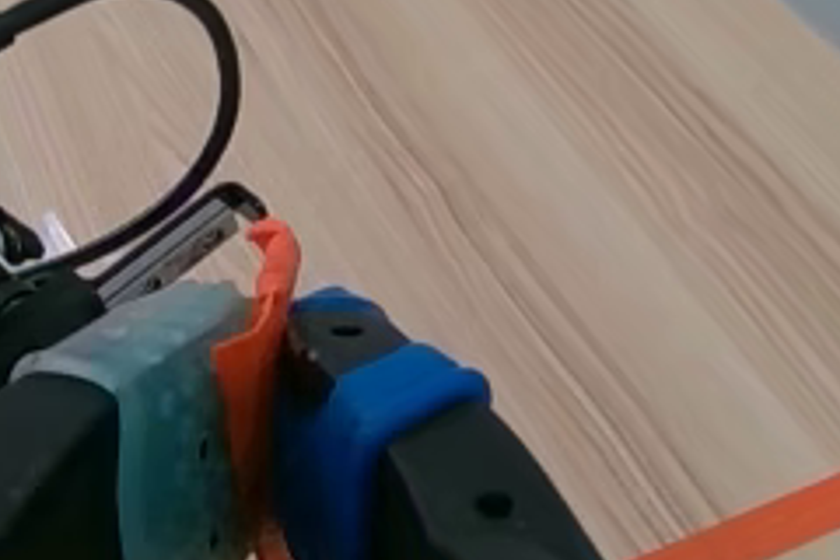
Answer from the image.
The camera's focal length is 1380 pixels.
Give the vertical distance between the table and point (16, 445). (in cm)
35.0 cm
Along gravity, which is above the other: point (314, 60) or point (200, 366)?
point (200, 366)
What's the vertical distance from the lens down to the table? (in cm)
42.8 cm
